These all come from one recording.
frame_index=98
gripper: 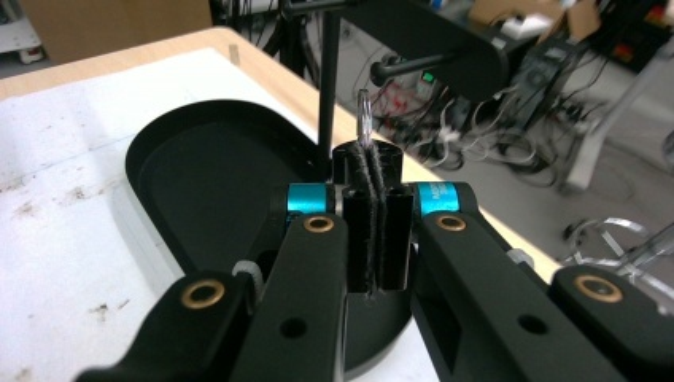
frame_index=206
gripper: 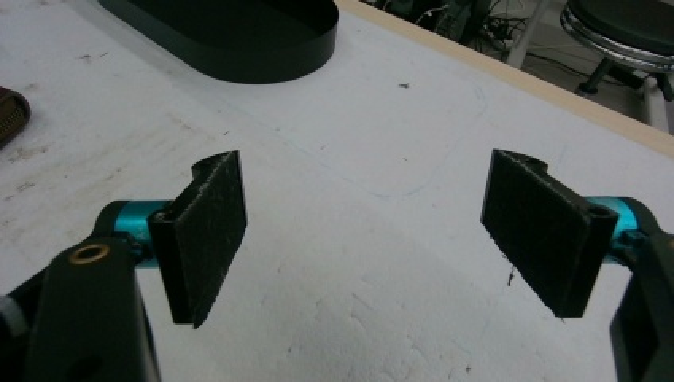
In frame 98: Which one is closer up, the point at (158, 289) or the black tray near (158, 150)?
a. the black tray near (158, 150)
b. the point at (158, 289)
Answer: b
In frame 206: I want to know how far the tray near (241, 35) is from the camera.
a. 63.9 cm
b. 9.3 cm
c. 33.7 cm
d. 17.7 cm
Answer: c
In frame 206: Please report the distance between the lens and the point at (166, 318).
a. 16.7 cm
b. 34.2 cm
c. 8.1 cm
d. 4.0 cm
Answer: a
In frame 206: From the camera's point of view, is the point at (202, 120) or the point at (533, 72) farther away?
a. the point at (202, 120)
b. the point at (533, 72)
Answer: b
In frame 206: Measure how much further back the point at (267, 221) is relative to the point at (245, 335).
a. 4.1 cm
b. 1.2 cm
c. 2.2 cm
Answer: a
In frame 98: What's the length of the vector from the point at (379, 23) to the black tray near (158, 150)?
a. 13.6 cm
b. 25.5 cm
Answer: b
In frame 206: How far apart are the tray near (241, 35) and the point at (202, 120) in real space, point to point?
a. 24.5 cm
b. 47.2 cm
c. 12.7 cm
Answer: c
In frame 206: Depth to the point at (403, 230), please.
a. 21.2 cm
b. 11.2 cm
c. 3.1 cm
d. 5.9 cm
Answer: a
